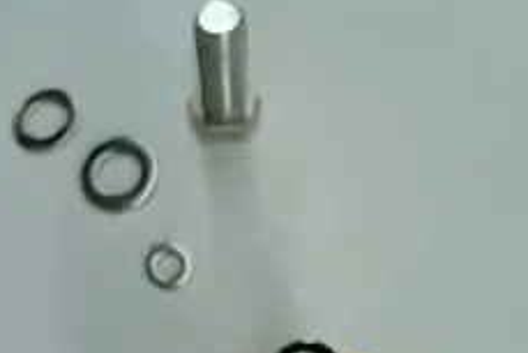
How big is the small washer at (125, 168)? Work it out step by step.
True size ~ 3.4 cm
Endpoints: (92, 203), (144, 150)
Size in pixels = sqrt((144 - 92)**2 + (203 - 150)**2) = 74 px
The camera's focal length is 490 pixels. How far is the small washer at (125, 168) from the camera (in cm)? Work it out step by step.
Distance = focal length * true size / size in pixels = 490 * 3.4 / 74 = 22.5 cm
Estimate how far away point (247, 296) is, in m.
0.192
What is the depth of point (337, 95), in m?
0.242
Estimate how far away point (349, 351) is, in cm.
18.3
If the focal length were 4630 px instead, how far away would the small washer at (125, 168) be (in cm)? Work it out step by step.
Distance = focal length * true size / size in pixels = 4630 * 3.4 / 74 = 212.7 cm
